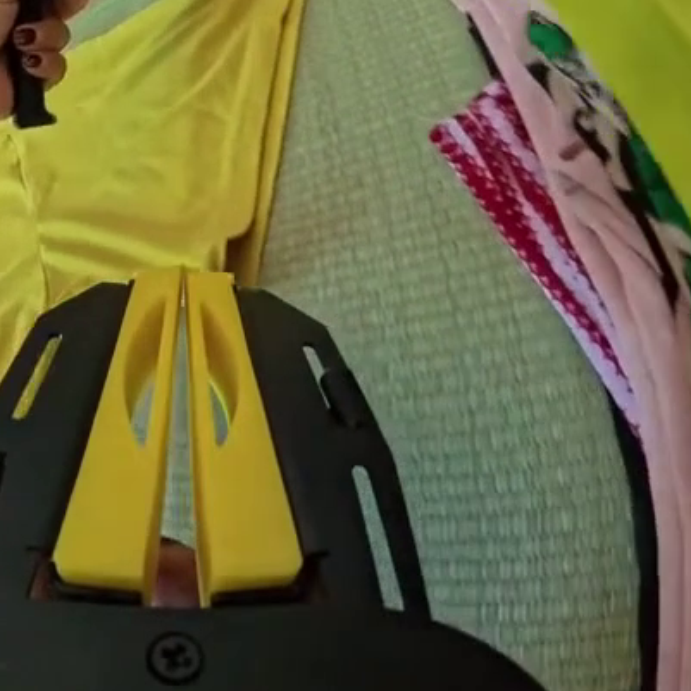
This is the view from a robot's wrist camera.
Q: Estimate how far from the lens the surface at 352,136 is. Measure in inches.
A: Somewhere near 10.1 inches.
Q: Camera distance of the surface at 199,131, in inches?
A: Maybe 11.8 inches.
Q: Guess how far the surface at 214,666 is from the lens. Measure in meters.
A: 0.047 meters.
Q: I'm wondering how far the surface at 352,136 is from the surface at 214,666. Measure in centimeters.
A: 25.9 centimeters
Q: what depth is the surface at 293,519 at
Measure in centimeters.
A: 7.1 centimeters from the camera.
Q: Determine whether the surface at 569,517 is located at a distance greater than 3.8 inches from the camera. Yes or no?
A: yes
